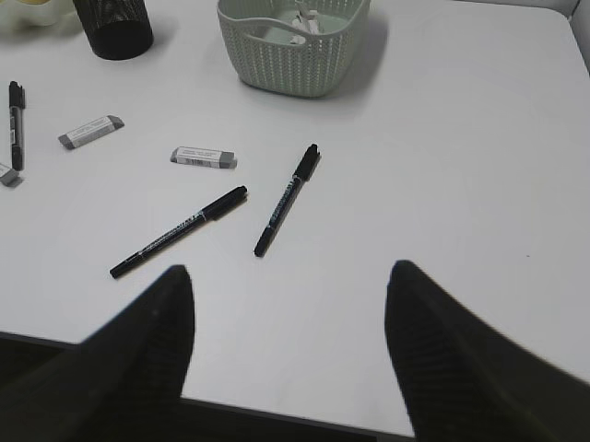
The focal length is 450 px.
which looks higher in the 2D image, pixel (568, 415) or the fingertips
In the 2D image, the fingertips appear higher than pixel (568, 415).

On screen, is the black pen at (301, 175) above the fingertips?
Yes.

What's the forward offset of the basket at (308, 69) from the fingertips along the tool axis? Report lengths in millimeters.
Depth-wise, along the approach, the basket at (308, 69) lies in front of the fingers by 389 millimeters.

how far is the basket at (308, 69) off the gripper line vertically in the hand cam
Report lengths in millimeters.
In the tool frame, the basket at (308, 69)'s up/down displacement from the approach line is 6 millimeters up.

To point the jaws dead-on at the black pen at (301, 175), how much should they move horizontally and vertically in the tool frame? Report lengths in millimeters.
The alignment correction needed for the black pen at (301, 175) in gripper coordinates is 15 millimeters to the right and 82 millimeters down.

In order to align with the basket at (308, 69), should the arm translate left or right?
Horizontally, the basket at (308, 69) is offset from the gripper to the right.

